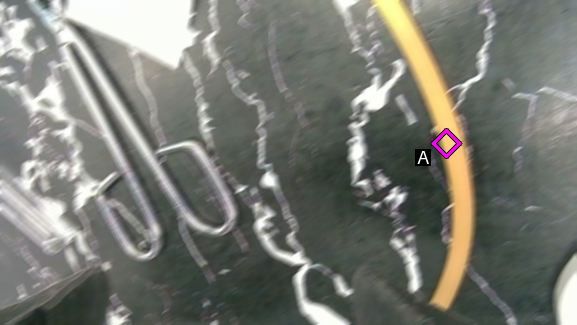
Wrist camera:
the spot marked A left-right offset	3 inches to the right
